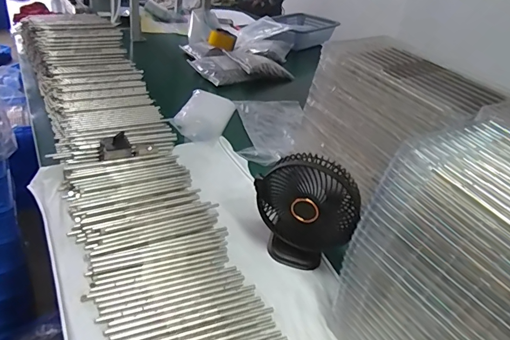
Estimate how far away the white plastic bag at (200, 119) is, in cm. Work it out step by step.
Endpoints: (221, 96), (186, 140)
Real span ≈ 15.0 cm
Span in the image = √((221 − 186)² + (140 − 96)²) = 56 px
Focal length ≈ 390 px
Depth = focal length × real span / span in the image = 390 × 15.0 / 56 = 104.5 cm
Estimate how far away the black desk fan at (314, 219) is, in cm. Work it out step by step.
Endpoints: (307, 153), (307, 270)
Real span ≈ 18.1 cm
Span in the image = 270 − 153 = 117 px
Depth = focal length × real span / span in the image = 390 × 18.1 / 117 = 60.3 cm
